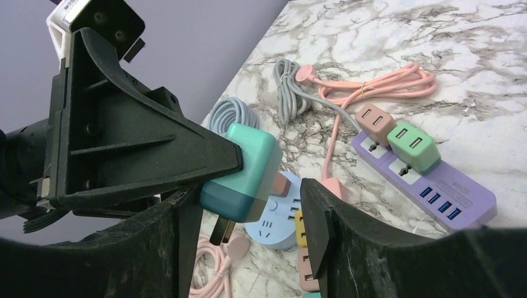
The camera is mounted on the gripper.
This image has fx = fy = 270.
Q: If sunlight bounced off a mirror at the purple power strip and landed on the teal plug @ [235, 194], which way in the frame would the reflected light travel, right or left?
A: left
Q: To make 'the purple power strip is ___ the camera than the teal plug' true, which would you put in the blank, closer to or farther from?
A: farther from
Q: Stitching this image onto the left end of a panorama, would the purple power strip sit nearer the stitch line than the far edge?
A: yes
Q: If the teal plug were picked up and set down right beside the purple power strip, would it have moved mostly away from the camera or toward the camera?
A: away from the camera
